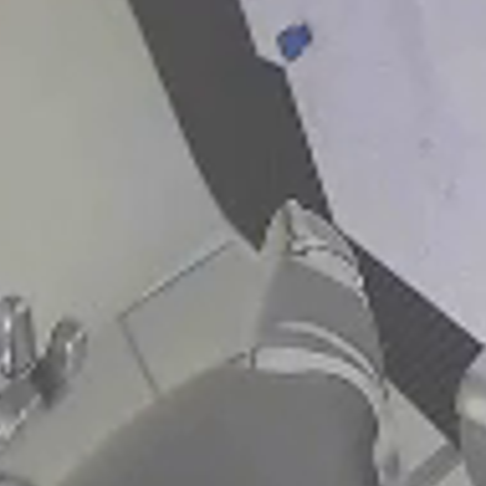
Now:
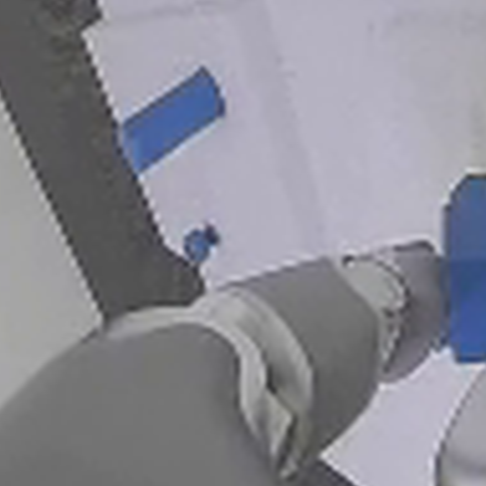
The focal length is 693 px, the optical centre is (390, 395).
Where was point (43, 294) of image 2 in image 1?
[124, 125]
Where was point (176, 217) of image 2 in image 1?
[269, 14]
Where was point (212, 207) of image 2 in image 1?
out of view
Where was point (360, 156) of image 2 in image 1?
out of view
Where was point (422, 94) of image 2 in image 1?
out of view
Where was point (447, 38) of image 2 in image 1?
out of view
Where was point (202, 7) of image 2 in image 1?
out of view
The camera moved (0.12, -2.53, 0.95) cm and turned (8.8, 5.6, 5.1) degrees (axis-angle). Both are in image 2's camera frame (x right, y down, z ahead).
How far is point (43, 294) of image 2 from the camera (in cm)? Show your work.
Same point in image 1: (124, 125)
Lens distortion: too large to triangulate
Depth by eye ≈ 148.0 cm
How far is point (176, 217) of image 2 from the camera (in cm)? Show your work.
Same point in image 1: (269, 14)
Lens distortion: too large to triangulate
Depth by eye ≈ 31.3 cm
